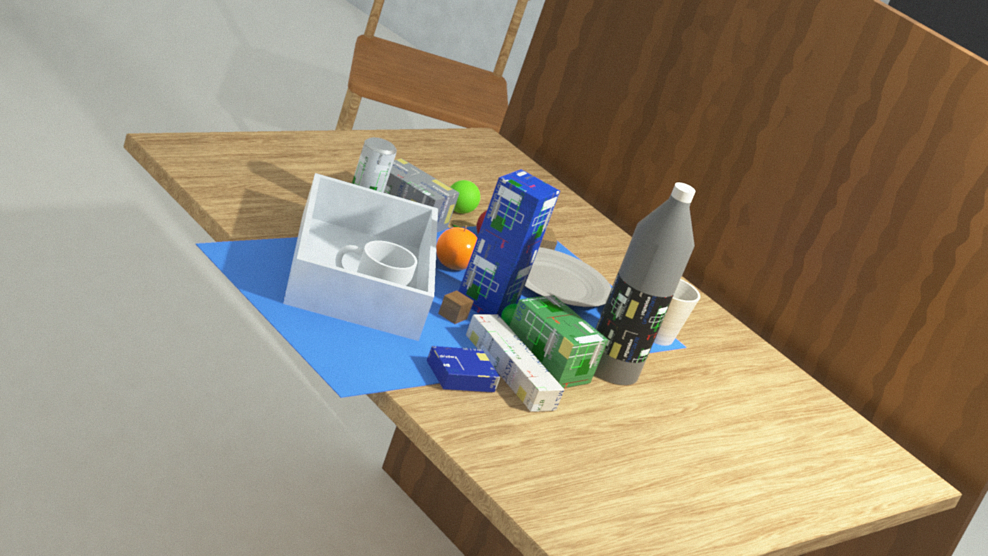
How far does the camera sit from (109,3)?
5.461 metres

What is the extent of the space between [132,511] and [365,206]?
96.7cm

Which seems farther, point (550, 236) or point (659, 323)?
point (550, 236)

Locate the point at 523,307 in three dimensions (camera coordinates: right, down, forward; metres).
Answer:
(0.043, 0.044, 2.385)

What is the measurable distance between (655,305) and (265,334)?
173.6 centimetres

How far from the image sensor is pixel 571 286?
265.9 centimetres

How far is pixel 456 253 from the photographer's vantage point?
8.348 feet

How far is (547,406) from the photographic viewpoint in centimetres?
228.2

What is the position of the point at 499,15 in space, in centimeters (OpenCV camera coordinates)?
(2.1, -92.6, 576.5)

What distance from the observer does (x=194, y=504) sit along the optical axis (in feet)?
10.674

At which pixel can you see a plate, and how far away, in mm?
(567,279), 2675 mm

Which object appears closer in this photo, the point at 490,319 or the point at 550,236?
the point at 490,319

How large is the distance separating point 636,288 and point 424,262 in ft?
1.096

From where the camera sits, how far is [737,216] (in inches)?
110.09

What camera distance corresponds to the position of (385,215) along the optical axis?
2.576 meters

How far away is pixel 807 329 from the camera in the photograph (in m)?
2.704

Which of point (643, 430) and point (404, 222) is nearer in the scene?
point (643, 430)

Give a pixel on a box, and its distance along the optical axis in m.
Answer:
(463,369), 2.261 m

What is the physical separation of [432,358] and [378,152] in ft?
1.397
